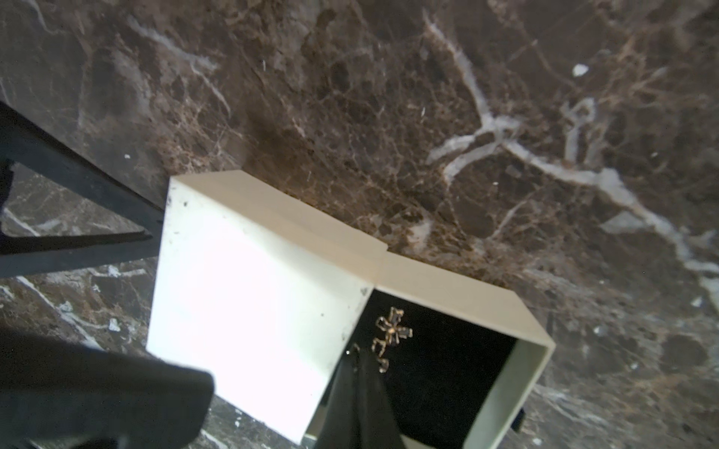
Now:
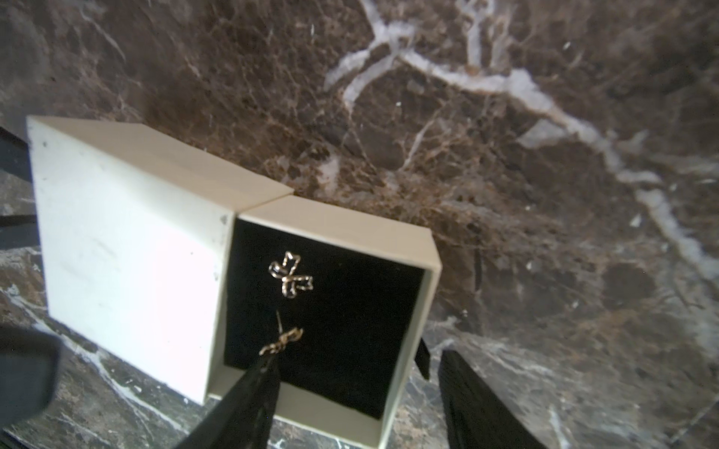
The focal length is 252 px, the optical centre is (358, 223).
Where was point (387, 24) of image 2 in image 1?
[494, 116]
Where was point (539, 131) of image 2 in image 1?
[620, 220]
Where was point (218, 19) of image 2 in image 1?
[332, 90]
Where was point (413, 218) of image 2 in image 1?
[495, 280]
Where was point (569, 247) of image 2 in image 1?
[635, 317]
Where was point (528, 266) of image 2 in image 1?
[596, 330]
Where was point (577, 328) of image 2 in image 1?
[633, 386]
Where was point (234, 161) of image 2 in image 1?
[328, 213]
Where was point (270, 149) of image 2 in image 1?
[365, 207]
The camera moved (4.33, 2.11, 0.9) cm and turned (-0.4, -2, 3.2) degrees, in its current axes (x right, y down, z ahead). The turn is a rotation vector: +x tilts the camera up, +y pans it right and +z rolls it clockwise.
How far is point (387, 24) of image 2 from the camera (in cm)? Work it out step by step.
In image 1: (494, 116)
Lens distortion: small, but non-square pixels can throw off triangulation
Estimated depth ≈ 8.4 cm
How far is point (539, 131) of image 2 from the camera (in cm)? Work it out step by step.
In image 1: (620, 220)
Lens distortion: small
With the camera's turn undone = (620, 220) rotated by (0.4, 2, -3.2) degrees = (638, 203)
Shift in x = 638 − 539 = 99 px
Pixels from centre = 638 − 358 = 280 px
Depth = (focal length × move right − pixels from centre × move ahead) / shift = (252 × 4.33 − 280 × 0.9) / 99 = (1091.16 − 252) / 99 = 839.16 / 99 = 8.5 cm
